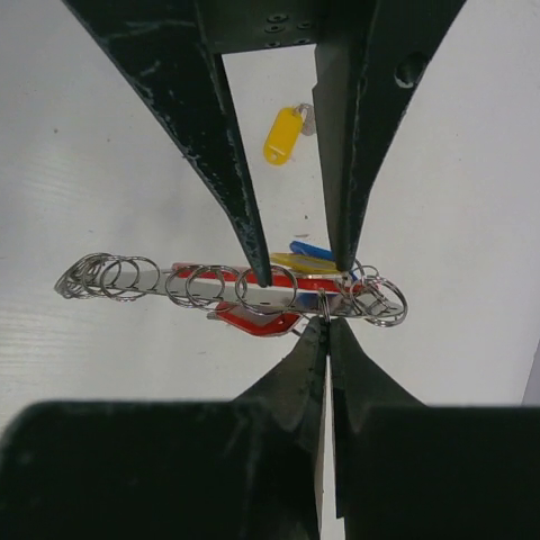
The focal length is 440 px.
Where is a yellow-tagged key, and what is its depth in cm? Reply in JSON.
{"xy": [285, 129], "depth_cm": 35.1}
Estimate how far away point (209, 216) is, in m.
0.333
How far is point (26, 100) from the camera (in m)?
0.255
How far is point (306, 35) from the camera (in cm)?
13.6
